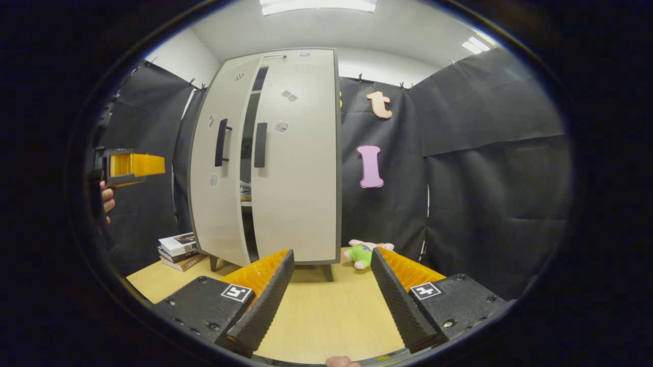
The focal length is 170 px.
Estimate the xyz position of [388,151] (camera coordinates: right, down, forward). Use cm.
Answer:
(42.0, -28.4, 103.9)

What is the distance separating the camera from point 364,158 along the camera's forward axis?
1002 millimetres

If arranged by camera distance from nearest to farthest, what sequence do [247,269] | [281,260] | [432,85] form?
[247,269], [281,260], [432,85]

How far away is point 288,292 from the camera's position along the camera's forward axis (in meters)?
0.421

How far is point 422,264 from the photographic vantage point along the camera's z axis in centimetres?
104.9

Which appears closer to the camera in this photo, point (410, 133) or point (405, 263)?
point (405, 263)

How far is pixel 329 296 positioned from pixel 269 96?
0.755 meters

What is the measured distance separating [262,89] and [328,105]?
238 millimetres

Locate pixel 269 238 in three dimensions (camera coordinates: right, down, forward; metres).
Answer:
(-0.175, 0.175, 0.448)

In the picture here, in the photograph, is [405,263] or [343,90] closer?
[405,263]

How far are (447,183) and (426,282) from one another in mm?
1091

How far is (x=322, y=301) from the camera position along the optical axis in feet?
1.259

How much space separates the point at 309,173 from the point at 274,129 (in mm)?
182

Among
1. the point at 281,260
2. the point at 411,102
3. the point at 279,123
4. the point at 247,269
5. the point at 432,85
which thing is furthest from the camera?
the point at 411,102

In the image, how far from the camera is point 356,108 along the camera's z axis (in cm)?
103.3

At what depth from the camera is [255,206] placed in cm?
43.8

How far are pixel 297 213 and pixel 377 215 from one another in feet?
2.373

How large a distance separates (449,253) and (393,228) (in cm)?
49.9

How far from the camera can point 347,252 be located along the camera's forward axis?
0.677 meters

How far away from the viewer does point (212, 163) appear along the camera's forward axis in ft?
1.174

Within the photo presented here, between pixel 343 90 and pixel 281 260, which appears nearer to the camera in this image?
pixel 281 260

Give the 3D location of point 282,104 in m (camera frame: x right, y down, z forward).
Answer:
(-0.142, -0.296, 0.435)

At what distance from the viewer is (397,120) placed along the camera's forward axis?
3.444ft
